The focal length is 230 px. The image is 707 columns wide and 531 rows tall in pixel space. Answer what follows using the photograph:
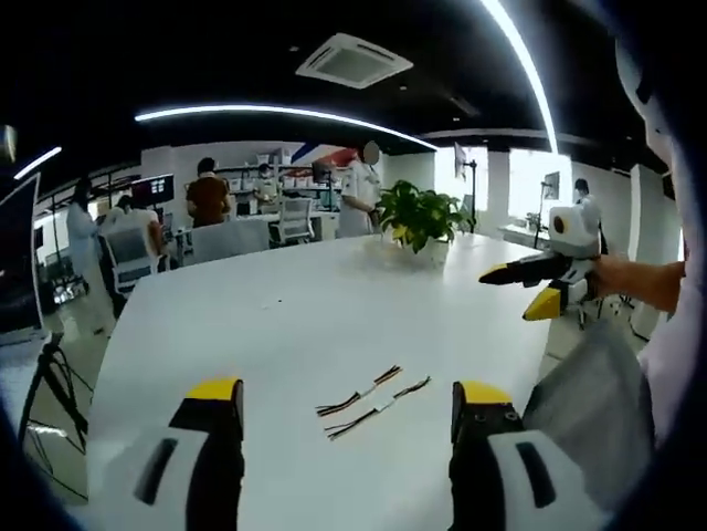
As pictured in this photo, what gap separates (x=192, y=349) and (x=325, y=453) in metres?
0.338

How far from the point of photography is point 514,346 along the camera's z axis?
392 mm

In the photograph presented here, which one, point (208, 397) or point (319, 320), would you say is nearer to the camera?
point (208, 397)

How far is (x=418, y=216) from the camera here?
813 millimetres

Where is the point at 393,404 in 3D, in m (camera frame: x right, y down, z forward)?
(0.059, 0.187, 0.293)

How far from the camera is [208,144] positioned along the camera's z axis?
416.2 centimetres

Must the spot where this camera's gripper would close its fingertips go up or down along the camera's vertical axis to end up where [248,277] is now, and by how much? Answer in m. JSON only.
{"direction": "up", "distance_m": 0.037}

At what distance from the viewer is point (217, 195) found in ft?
7.303

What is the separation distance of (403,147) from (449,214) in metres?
6.298

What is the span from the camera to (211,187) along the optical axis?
2.157 meters

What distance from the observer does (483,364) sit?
1.174 ft

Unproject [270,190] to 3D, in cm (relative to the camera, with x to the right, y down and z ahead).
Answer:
(-182.6, -182.4, 470.8)

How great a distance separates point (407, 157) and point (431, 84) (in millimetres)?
3218

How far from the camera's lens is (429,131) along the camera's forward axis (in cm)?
510.4

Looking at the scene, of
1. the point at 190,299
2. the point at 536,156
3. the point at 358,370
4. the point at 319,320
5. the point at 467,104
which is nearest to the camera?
the point at 358,370

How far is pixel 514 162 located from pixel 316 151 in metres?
5.131

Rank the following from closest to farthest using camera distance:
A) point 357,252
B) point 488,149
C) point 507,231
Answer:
point 357,252, point 507,231, point 488,149

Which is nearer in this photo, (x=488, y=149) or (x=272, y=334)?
(x=272, y=334)

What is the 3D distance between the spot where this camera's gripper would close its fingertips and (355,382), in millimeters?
245

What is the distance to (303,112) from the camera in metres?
3.960

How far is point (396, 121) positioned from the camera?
4.791m

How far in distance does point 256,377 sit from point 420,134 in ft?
22.152

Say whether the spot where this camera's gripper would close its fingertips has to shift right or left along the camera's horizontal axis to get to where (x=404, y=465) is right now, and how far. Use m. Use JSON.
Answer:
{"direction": "right", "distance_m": 0.063}

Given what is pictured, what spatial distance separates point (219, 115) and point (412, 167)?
5.223m

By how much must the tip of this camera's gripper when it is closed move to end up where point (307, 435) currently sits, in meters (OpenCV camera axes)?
(-0.054, 0.153, 0.115)

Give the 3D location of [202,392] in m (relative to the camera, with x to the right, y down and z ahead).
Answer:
(-0.069, 0.054, 0.080)

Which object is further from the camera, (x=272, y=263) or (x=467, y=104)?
(x=467, y=104)
